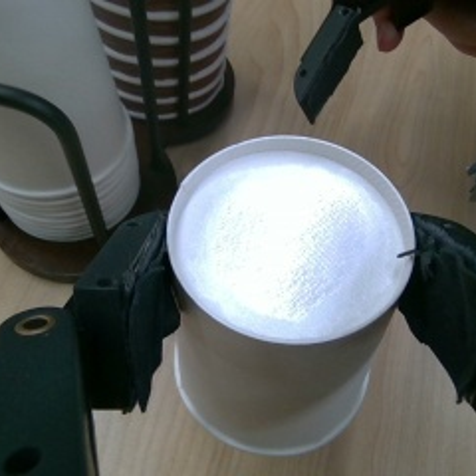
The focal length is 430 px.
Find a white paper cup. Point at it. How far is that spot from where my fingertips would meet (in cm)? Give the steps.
Where the fingertips would meet: at (280, 266), depth: about 11.4 cm
White paper cup: at (292, 227), depth: about 9.6 cm
Ahead = object depth - fingertip depth = 9.6 - 11.4 = -1.8 cm
Right of the fingertips: about 0.1 cm
Down from the fingertips: about -1.0 cm
Total distance = sqrt(ahead^2 + right^2 + down^2) = sqrt((-1.8)^2 + 0.1^2 + (-1.0)^2) = 2.1 cm
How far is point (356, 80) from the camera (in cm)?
33.4
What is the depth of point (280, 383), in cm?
9.1
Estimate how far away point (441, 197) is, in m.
0.29
